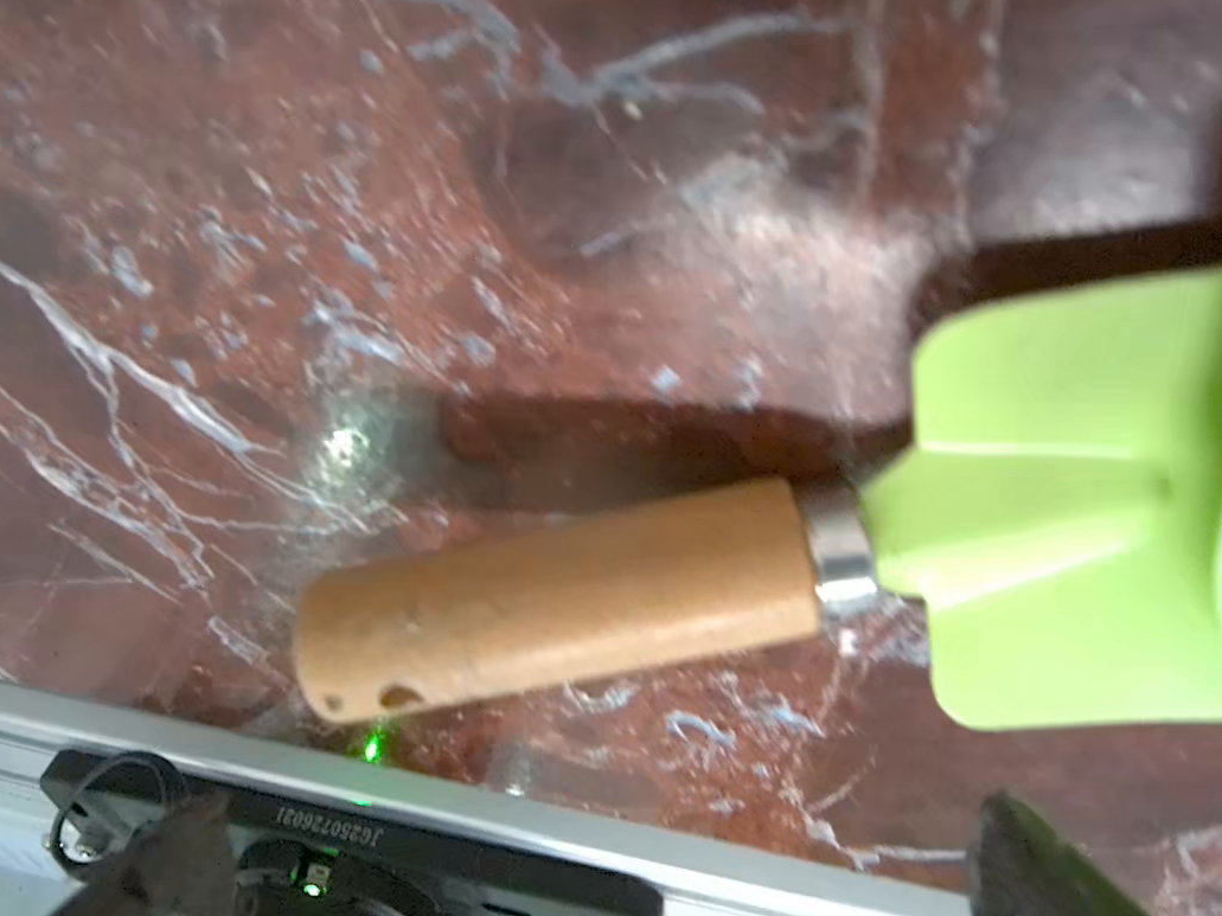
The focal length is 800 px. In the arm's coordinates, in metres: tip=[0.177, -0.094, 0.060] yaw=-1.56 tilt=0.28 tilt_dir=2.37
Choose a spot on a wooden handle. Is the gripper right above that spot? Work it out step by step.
Wooden handle: pixel (683, 578)
Going straight down, the gripper lands at: (635, 632)
Gap right in the image ~ 0.006 m
Gap up in the image ~ 0.007 m
Image right, in the arm's axes = (cos(yaw), sin(yaw)) = (cos(-1.56), sin(-1.56)) = (0.011, -1.000)
Image up, in the arm's axes = (-sin(yaw), cos(yaw)) = (1.000, 0.011)
Move = gap right * image right + gap up * image up = 0.006 * (0.011, -1.000) + 0.007 * (1.000, 0.011) = (0.007, -0.006) m
Goal = tip + move = (0.177, -0.094) + (0.007, -0.006) = (0.184, -0.100) m
Length of the move = sqrt(0.007**2 + (-0.006)**2) = 0.009 m
Lined up (within 0.02 m)? 0.009 < 0.02, so yes
